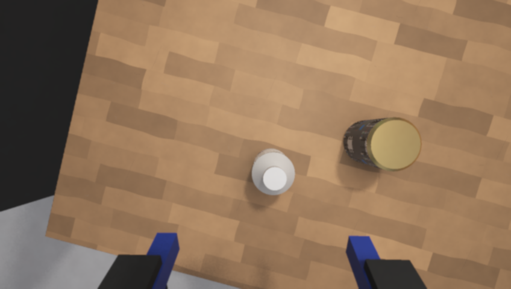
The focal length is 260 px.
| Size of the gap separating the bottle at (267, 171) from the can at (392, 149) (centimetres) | 10 centimetres |
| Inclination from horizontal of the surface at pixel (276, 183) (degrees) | 0 deg |
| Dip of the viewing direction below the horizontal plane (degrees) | 87 deg |
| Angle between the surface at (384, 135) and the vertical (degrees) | 90 deg |
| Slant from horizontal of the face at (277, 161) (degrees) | 55 deg |
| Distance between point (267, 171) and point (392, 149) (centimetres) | 17 centimetres |
